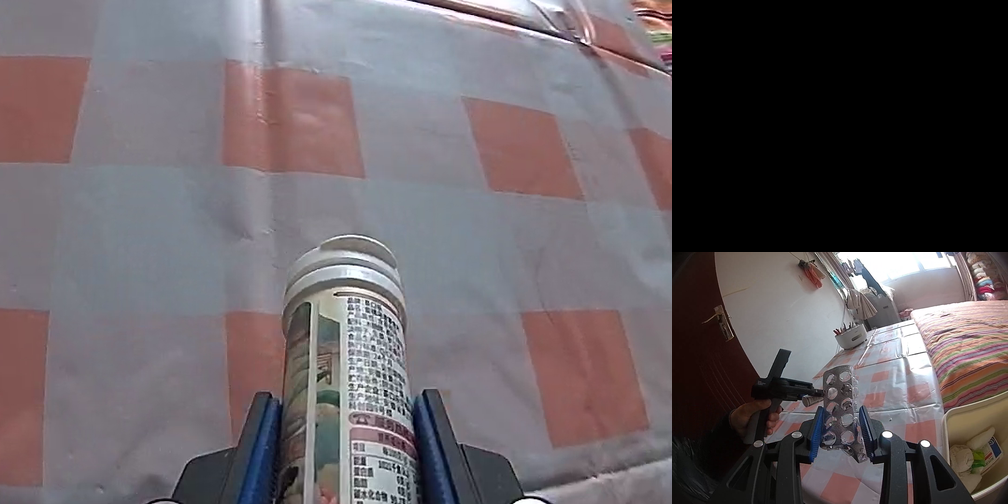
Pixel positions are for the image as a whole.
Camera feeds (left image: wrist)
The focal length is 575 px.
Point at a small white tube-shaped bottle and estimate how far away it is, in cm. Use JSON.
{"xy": [348, 468], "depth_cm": 9.5}
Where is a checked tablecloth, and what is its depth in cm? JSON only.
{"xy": [49, 206], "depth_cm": 17.4}
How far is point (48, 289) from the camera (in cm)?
16.2
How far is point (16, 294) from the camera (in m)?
0.158
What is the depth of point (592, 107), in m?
0.294
